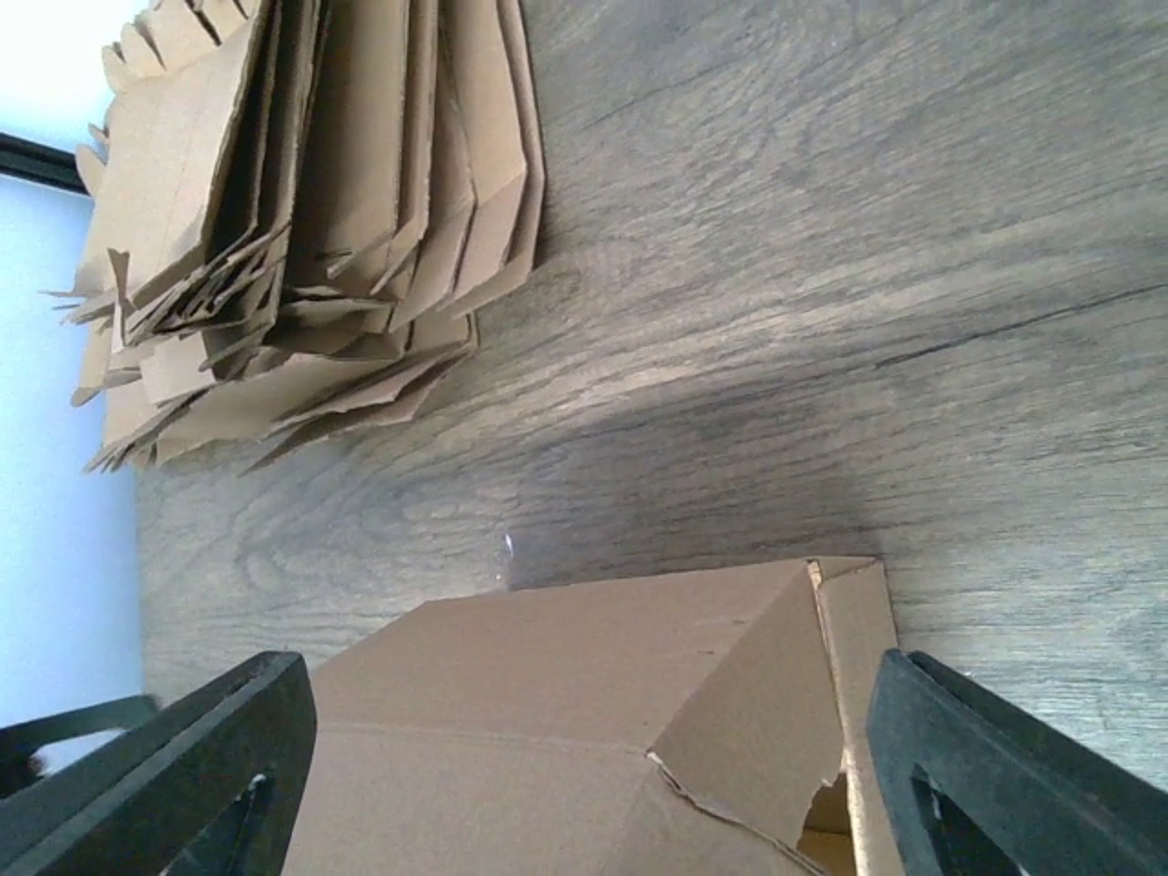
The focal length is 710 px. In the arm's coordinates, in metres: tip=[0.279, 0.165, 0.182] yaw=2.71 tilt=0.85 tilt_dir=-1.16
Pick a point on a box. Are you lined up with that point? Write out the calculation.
Box: at (646, 725)
Going straight down, the gripper lands at: (943, 584)
Error right in the image ≈ -0.020 m
Error up in the image ≈ -0.017 m
Image right, in the arm's axes = (cos(yaw), sin(yaw)) = (cos(2.71), sin(2.71)) = (-0.908, 0.418)
Image up, in the arm's axes = (-sin(yaw), cos(yaw)) = (-0.418, -0.908)
Move = error right * image right + error up * image up = -0.020 * (-0.908, 0.418) + (-0.017) * (-0.418, -0.908) = (0.025, 0.007) m
Target = tip + move = (0.279, 0.165) + (0.025, 0.007) = (0.304, 0.172) m
Distance to move = sqrt(0.025^2 + 0.007^2) = 0.026 m
Lined up (within 0.02 m)? 0.026 >= 0.02, so no
